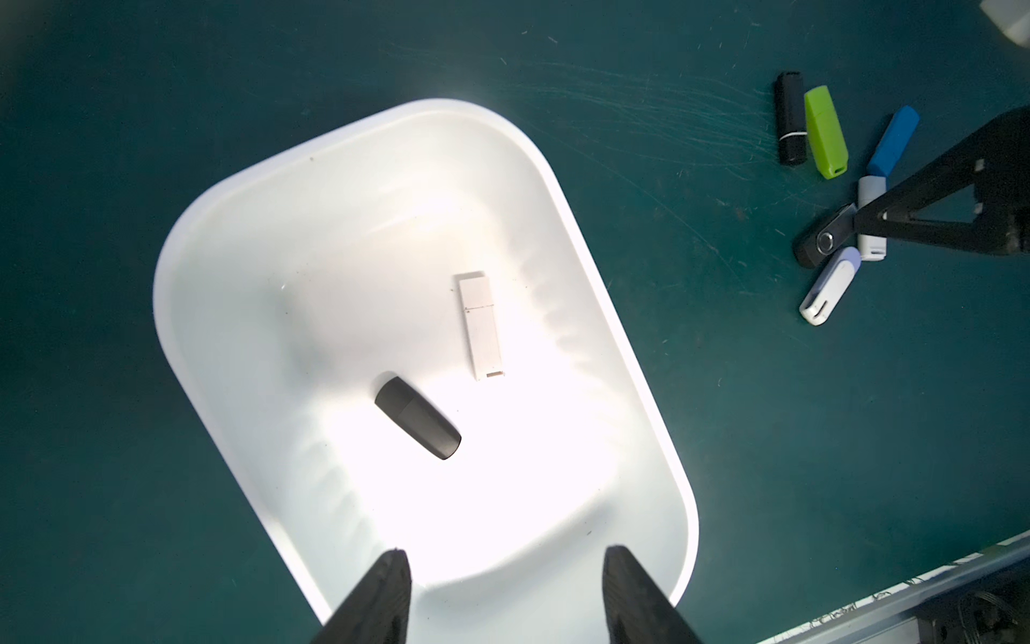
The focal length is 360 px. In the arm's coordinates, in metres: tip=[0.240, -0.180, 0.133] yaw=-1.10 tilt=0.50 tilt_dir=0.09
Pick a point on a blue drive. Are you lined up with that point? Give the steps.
Blue drive: pixel (906, 117)
Spot straight below the gripper: (470, 426)
Error right in the picture ≈ 0.323 m
Error up in the picture ≈ 0.199 m
Picture right, in the arm's axes = (cos(yaw), sin(yaw)) = (cos(-1.10), sin(-1.10)) = (0.454, -0.891)
Picture up, in the arm's axes = (-sin(yaw), cos(yaw)) = (0.891, 0.454)
Move = error right * picture right + error up * picture up = 0.323 * (0.454, -0.891) + 0.199 * (0.891, 0.454) = (0.324, -0.197) m
Goal = tip + move = (0.240, -0.180) + (0.324, -0.197) = (0.564, -0.377) m
Length of the move = sqrt(0.324^2 + (-0.197)^2) = 0.379 m
Lined up (within 0.02 m)? 0.379 >= 0.02, so no
